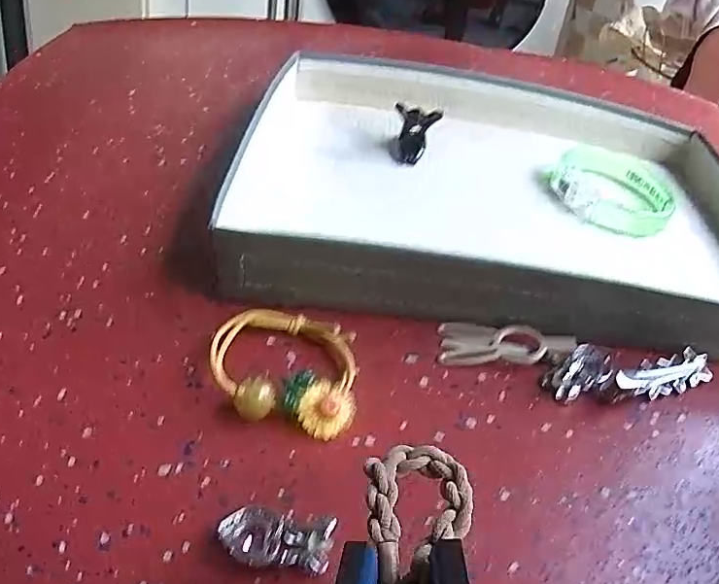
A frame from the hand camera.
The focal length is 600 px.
Point to a white clip.
(492, 345)

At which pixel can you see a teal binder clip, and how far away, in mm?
I don't see a teal binder clip.

Can you see the silver hair clip? (yes/no)
yes

Point (14, 173) is how far from the camera in mm?
318 mm

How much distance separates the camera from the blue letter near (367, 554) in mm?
I can't answer that: there isn't a blue letter in the photo.

Let me know whether the grey tray near (496, 289) is farther from the camera than 600 mm. (yes/no)
no

What's the additional depth of point (385, 284) compared with point (395, 463) in mm?
96 mm

